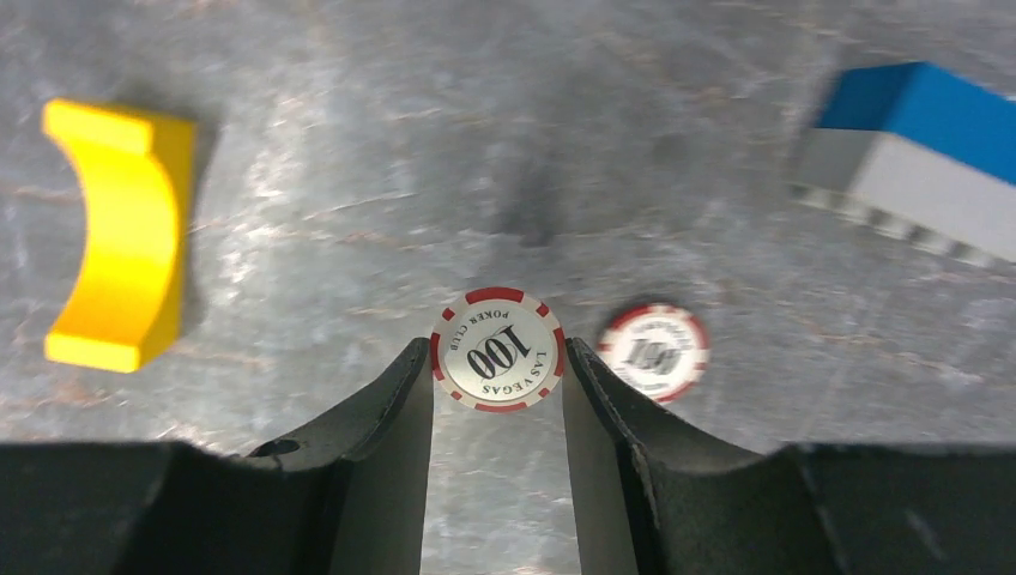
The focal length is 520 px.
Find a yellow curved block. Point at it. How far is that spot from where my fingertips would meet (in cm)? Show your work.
Where the fingertips would meet: at (501, 349), depth ≈ 14.9 cm
Yellow curved block: at (128, 146), depth ≈ 13.6 cm
Forward = object depth - fingertip depth = 13.6 - 14.9 = -1.3 cm
Right of the fingertips ≈ -9.9 cm
Down from the fingertips ≈ -5.5 cm
Distance = √(forward² + right² + down²) = √((-1.3)² + (-9.9)² + (-5.5)²) = 11.4 cm
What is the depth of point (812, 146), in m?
0.170
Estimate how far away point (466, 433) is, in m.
0.201
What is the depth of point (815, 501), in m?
0.032
